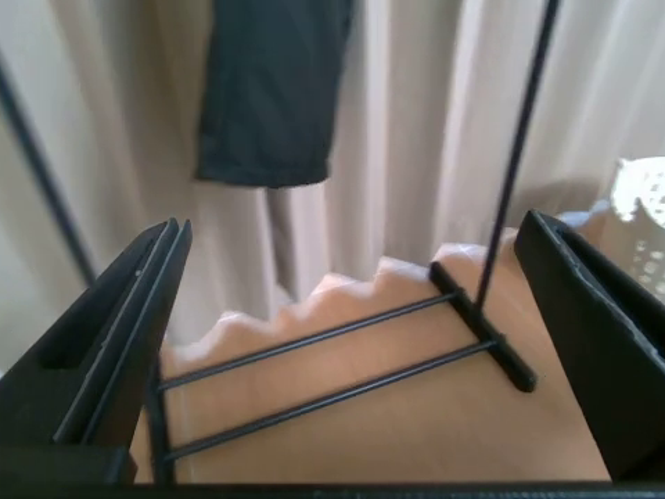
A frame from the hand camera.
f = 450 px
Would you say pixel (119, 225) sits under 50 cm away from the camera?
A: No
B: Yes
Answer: A
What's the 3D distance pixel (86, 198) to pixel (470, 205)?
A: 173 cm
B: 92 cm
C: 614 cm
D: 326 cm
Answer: B
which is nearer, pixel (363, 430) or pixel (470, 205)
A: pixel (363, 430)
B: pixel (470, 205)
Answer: A
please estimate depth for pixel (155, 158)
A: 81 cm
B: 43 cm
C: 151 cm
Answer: A
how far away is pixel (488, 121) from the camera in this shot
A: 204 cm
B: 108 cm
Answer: B
